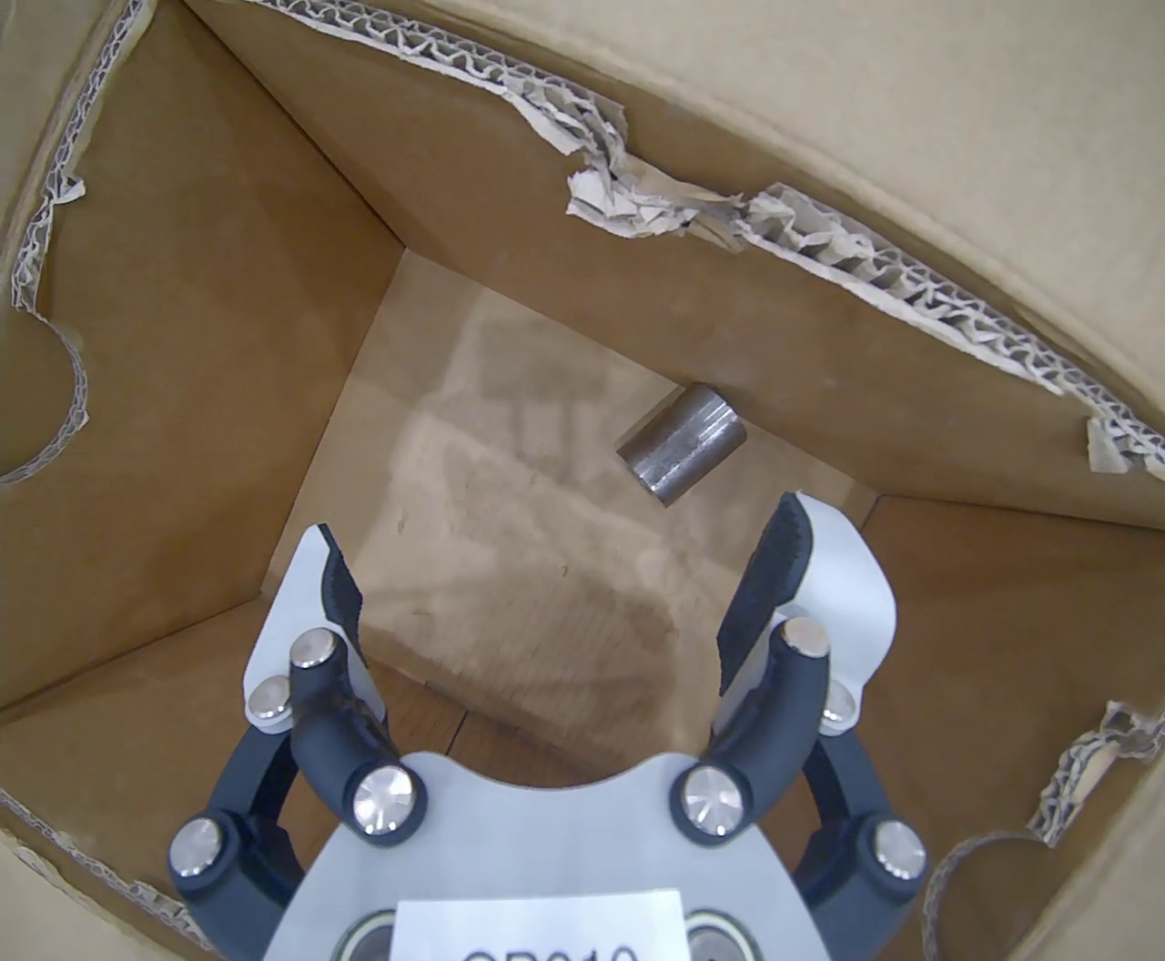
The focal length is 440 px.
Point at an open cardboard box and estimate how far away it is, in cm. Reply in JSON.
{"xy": [209, 391], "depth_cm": 16.2}
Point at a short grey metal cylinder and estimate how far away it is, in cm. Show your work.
Position in the image: (681, 444)
Opposite edges: (636, 479), (726, 401)
Span in pixels = √((726 − 636)² + (479 − 401)²) = 119 px
Real span ≈ 5.6 cm
Depth = focal length × real span ÷ span in pixels = 440 × 5.6 ÷ 119 = 20.7 cm
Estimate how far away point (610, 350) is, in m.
0.233
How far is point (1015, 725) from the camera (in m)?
0.125
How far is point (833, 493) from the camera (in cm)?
23.3
